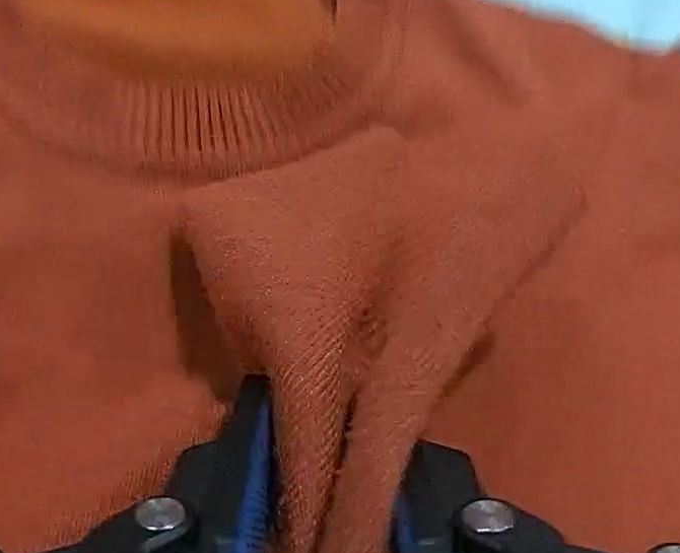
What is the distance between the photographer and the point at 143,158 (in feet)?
0.531

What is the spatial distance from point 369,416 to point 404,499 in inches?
0.77

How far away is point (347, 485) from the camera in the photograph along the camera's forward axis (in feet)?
0.315

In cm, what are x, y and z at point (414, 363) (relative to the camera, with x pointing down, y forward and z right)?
(1.6, 11.4, 1.4)

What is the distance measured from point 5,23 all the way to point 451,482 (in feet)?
0.569

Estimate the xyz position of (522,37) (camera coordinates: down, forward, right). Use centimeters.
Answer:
(-9.9, 24.0, 7.6)

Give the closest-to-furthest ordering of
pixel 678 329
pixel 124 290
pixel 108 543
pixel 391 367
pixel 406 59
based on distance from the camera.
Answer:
pixel 108 543 → pixel 391 367 → pixel 124 290 → pixel 678 329 → pixel 406 59

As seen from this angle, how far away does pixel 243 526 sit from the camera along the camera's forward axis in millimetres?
80

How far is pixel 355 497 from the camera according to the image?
9.4 centimetres

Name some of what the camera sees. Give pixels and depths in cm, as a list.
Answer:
- neckline (175, 120): 17.1 cm

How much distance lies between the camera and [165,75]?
175mm

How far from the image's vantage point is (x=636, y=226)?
0.678 ft

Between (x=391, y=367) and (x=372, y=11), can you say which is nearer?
(x=391, y=367)

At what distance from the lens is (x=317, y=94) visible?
0.194 meters

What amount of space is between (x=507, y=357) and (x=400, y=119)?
0.294 feet

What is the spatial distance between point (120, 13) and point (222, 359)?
11.8 cm

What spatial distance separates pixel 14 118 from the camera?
0.498 feet

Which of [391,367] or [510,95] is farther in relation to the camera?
[510,95]
